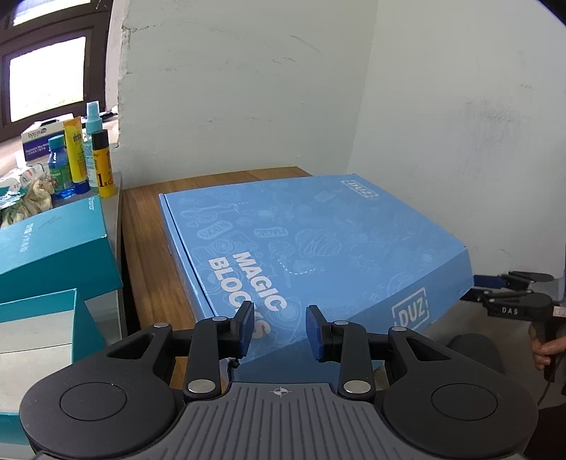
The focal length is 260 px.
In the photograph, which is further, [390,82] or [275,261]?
[390,82]

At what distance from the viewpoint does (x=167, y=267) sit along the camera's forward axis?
273 millimetres

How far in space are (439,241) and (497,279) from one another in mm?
131

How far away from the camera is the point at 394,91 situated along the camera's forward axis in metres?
0.513

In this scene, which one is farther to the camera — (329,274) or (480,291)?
(480,291)

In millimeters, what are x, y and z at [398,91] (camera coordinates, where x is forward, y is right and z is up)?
(504, 278, 369)

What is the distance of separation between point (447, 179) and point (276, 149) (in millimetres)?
386

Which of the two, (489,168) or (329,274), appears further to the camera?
(489,168)

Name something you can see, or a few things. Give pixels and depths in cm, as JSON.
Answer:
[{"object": "wooden desk", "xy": [149, 254], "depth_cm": 28.6}]

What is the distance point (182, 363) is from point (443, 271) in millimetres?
274

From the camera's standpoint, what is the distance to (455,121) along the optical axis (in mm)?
410

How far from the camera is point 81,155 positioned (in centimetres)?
29.9

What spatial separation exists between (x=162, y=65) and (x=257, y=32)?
19.5cm

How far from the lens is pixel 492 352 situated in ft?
0.950

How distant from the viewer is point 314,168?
2.158 feet

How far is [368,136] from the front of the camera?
0.624 meters

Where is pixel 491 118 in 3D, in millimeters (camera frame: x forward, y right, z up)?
(337, 400, 245)

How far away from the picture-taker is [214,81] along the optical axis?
1.382 feet
